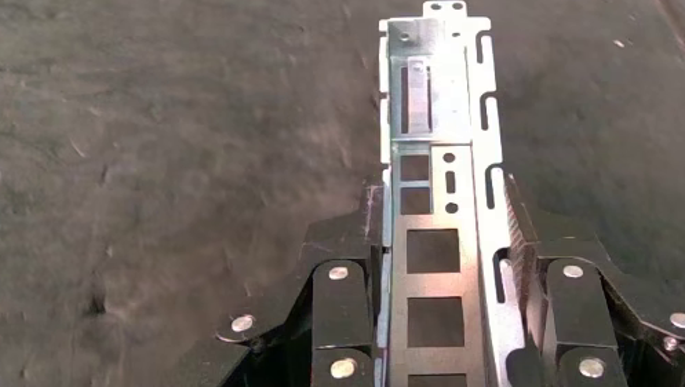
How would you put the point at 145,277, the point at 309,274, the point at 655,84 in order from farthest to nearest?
the point at 655,84 → the point at 145,277 → the point at 309,274

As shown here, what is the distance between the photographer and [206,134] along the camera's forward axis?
0.606 feet

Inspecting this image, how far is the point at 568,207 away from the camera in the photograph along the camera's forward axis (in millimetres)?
226

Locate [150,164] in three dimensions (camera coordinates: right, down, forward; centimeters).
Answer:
(-5.3, -0.8, 17.4)

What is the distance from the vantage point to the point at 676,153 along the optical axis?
0.264 meters

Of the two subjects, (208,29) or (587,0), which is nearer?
(208,29)

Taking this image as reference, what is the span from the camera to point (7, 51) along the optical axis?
17.6 centimetres

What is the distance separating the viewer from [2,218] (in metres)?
0.154

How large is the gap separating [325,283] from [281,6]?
0.451 ft

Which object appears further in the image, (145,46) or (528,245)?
(145,46)

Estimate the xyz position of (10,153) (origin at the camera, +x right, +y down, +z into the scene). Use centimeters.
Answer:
(-8.4, -1.0, 16.2)

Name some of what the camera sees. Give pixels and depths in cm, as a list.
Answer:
- black felt (98, 132): 17.3 cm

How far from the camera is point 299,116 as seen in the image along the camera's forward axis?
0.657 ft

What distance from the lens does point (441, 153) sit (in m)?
0.173

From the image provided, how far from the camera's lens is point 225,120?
0.622 feet

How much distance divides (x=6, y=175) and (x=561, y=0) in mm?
253

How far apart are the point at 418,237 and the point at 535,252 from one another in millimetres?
48
